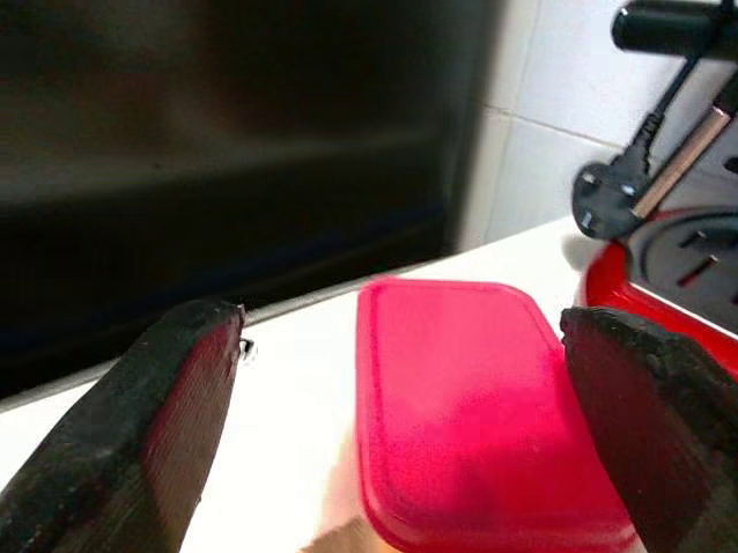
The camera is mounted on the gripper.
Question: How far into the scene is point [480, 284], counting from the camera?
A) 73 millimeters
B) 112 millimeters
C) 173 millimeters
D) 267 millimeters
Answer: C

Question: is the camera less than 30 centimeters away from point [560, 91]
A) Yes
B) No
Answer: B

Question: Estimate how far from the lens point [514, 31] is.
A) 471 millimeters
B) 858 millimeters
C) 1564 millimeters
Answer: A

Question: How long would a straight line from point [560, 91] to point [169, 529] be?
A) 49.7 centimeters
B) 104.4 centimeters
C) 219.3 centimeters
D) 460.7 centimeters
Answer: A

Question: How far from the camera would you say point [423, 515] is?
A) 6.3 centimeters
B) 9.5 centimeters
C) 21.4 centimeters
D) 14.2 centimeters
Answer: B

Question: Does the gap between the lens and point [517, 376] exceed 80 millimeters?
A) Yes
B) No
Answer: A

